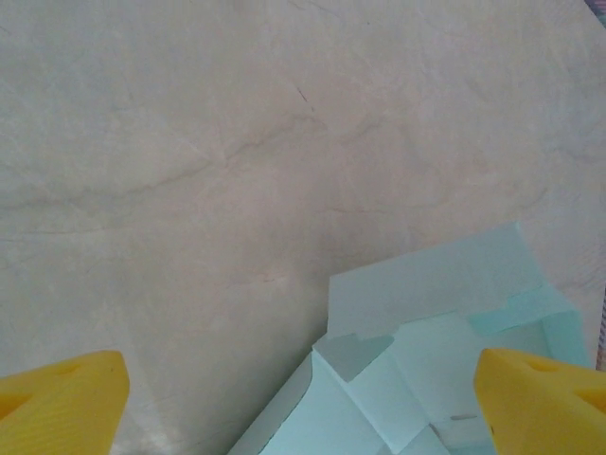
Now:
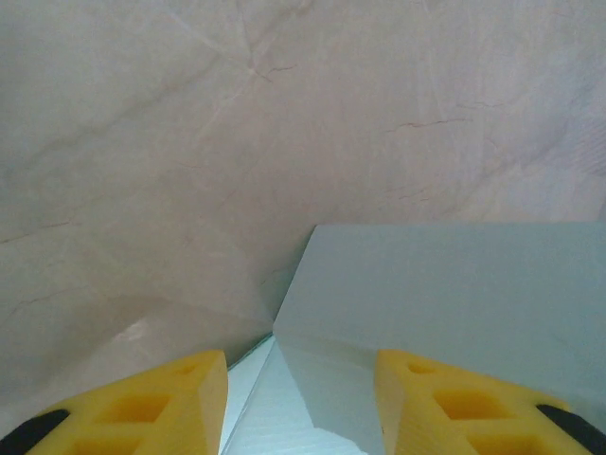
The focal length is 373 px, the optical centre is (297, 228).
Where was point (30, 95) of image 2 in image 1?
[127, 170]
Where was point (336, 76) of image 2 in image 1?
[278, 176]
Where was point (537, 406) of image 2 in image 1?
on the gripper
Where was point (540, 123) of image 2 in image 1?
[472, 226]
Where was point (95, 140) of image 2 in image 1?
[148, 191]
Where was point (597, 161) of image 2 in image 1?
[569, 272]
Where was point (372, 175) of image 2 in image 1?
[307, 237]
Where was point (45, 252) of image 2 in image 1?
[117, 237]
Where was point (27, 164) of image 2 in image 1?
[119, 197]
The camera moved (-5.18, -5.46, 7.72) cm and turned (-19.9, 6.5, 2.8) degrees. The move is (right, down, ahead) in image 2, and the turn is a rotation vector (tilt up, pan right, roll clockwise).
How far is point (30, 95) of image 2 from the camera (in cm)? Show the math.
Match in image 1: (127, 170)
Lens distortion: small
With the camera's turn undone = (127, 170) rotated by (19.9, -6.5, -2.8) degrees = (39, 26)
Parallax in y = 26 - 95 = -69 px
Pixels from centre = 26 - 228 = -202 px
Depth = (focal length * move down - pixels from centre * move ahead) / parallax = (373 * (-5.46) - (-202) * 7.72) / (-69) = (-2036.58 - (-1559.44)) / (-69) = -477.14 / (-69) = 6.9 cm
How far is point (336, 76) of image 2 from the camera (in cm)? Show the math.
Match in image 1: (278, 176)
Lens distortion: small
With the camera's turn undone = (278, 176) rotated by (19.9, -6.5, -2.8) degrees = (223, 31)
Parallax in x = 223 - 336 = -113 px
Pixels from centre = 223 - 297 = -74 px
Depth = (focal length * move right - pixels from centre * move ahead) / parallax = (373 * (-5.18) - (-74) * 7.72) / (-113) = (-1932.14 - (-571.28)) / (-113) = -1360.86 / (-113) = 12.0 cm
